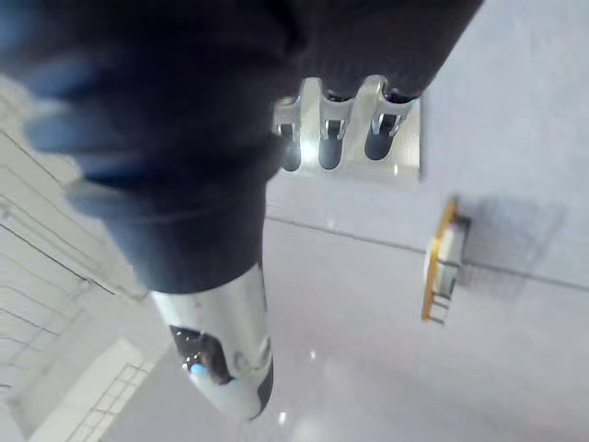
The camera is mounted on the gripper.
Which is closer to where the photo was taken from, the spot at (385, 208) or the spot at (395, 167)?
spot at (395, 167)
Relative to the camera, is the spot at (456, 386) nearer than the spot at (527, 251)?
No.
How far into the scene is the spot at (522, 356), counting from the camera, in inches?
24.8
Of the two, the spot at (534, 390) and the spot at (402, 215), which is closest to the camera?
spot at (402, 215)
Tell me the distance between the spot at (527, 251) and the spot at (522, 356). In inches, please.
13.6
